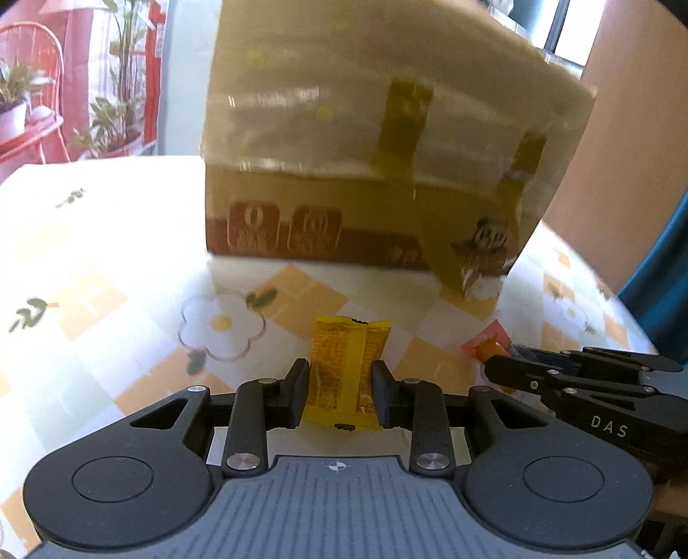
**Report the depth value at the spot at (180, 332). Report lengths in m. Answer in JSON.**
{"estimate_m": 0.178}

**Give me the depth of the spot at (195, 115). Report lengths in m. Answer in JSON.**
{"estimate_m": 1.238}

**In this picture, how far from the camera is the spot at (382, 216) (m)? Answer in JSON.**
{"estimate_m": 0.223}

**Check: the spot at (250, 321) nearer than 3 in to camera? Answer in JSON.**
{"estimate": false}

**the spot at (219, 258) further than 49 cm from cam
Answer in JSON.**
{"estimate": false}

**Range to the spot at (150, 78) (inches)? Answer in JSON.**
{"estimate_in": 34.0}

